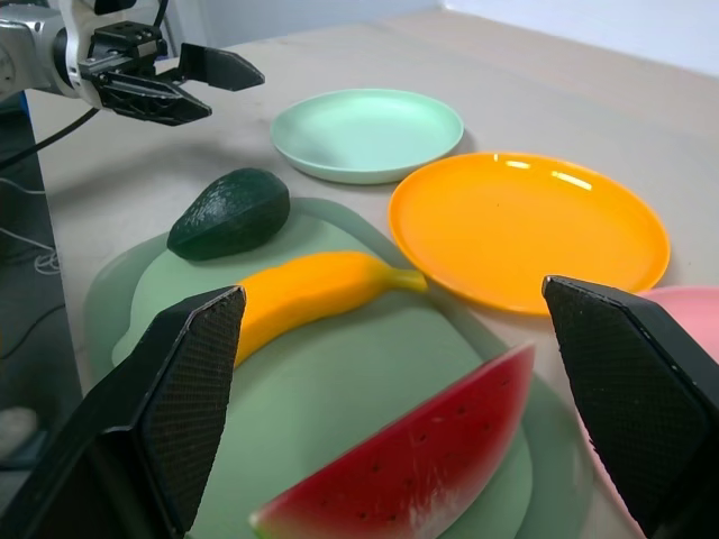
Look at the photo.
From the viewpoint of this photo, pixel x=320, y=347 is 254 millimeters away.
Of pixel x=284, y=332 and pixel x=490, y=247, the more remote from the camera is pixel x=490, y=247.
The depth at pixel x=516, y=203 is 357 millimeters.
For pixel x=362, y=264 versus pixel x=588, y=494, the deeper object is pixel x=362, y=264.
Seen from the camera, pixel x=479, y=97 lies at a depth of 538 millimeters.
The actual distance between pixel x=490, y=247 and pixel x=588, y=494 is close to 169 millimeters.
